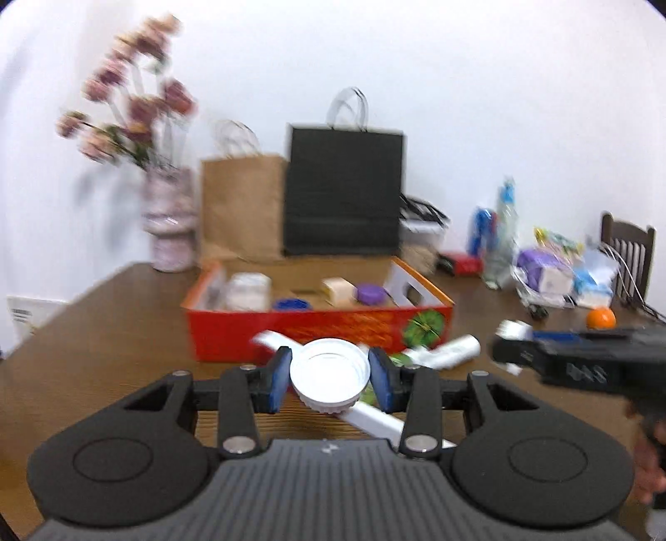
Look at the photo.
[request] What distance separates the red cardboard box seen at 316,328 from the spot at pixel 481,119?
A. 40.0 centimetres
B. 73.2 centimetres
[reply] B.
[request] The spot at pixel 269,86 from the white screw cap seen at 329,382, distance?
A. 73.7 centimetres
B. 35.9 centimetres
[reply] A.
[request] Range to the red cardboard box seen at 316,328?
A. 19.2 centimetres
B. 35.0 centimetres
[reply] B.
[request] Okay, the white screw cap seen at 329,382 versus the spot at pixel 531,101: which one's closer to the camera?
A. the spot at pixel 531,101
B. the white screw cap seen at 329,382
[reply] B.
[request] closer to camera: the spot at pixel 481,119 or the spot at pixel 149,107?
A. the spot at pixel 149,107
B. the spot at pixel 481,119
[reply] A.
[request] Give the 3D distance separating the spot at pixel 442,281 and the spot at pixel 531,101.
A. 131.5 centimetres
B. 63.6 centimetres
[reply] B.
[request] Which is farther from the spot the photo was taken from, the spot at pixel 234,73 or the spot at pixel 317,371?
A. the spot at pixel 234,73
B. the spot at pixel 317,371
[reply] A.
